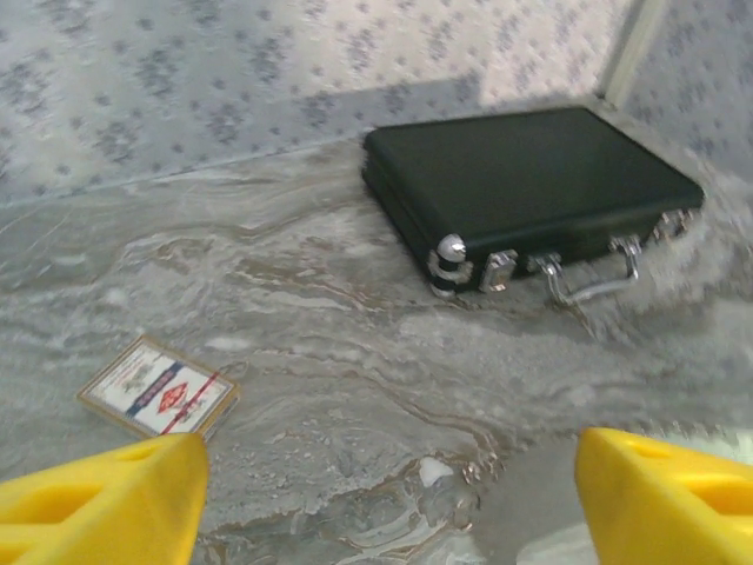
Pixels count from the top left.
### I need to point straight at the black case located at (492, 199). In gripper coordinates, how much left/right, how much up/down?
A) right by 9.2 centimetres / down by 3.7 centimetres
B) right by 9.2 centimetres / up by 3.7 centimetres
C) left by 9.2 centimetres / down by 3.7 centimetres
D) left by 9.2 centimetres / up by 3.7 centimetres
A

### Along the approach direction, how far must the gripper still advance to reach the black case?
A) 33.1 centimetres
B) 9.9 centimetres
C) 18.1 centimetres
A

